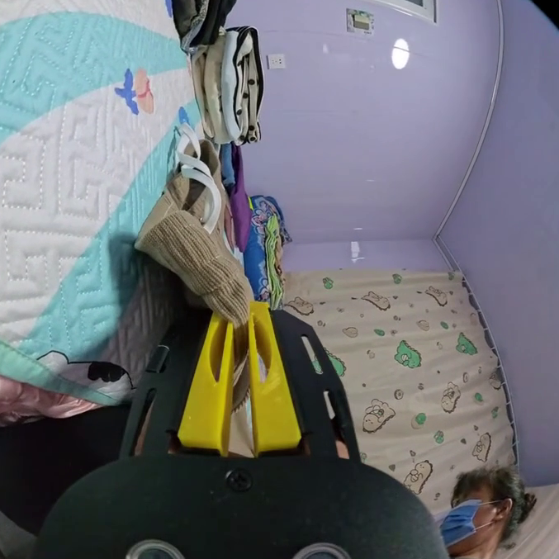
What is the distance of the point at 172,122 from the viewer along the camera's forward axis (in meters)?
0.277

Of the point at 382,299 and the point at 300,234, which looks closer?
the point at 382,299

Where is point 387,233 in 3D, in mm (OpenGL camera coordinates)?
(1229, 531, -2484)

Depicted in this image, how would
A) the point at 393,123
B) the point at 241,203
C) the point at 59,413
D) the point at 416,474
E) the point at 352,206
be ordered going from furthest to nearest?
the point at 352,206, the point at 393,123, the point at 416,474, the point at 241,203, the point at 59,413

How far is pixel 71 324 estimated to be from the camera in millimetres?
102

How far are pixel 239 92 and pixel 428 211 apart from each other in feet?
8.168

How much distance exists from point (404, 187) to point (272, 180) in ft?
4.167

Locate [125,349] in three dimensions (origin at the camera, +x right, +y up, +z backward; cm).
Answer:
(-12.6, -5.7, -15.8)

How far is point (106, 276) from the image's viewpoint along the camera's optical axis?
13.0 cm

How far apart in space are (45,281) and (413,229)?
296.5 cm

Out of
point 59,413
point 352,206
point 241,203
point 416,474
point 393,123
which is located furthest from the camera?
point 352,206

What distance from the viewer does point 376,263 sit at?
2.290 meters

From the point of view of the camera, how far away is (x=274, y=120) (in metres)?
1.458

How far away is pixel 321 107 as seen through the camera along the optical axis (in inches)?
56.04

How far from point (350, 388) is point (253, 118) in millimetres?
1657

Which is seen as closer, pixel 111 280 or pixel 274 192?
pixel 111 280

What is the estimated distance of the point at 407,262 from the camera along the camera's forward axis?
2326 mm

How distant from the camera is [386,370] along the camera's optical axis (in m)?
1.596

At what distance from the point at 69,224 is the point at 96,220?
2.2cm

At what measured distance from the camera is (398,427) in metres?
1.347

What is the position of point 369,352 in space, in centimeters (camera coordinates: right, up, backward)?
(70.7, -54.1, -167.6)

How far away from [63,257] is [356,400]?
5.774ft
